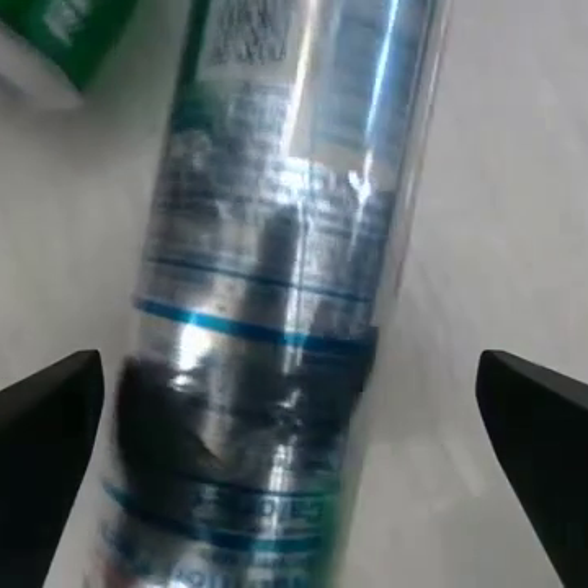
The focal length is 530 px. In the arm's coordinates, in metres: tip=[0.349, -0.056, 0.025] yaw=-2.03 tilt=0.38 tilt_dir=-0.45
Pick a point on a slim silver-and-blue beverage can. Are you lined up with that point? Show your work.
Slim silver-and-blue beverage can: pixel (262, 280)
Spot straight below the gripper: (288, 383)
Error right in the picture ≈ -0.006 m
Error up in the picture ≈ 0.021 m
Picture right, in the arm's axes = (cos(yaw), sin(yaw)) = (cos(-2.03), sin(-2.03)) = (-0.443, -0.896)
Picture up, in the arm's axes = (-sin(yaw), cos(yaw)) = (0.896, -0.443)
Move = error right * picture right + error up * picture up = -0.006 * (-0.443, -0.896) + 0.021 * (0.896, -0.443) = (0.021, -0.004) m
Target = tip + move = (0.349, -0.056) + (0.021, -0.004) = (0.370, -0.060) m
Distance to move = sqrt(0.021^2 + (-0.004)^2) = 0.021 m
Lined up (within 0.02 m)? 0.021 >= 0.02, so no
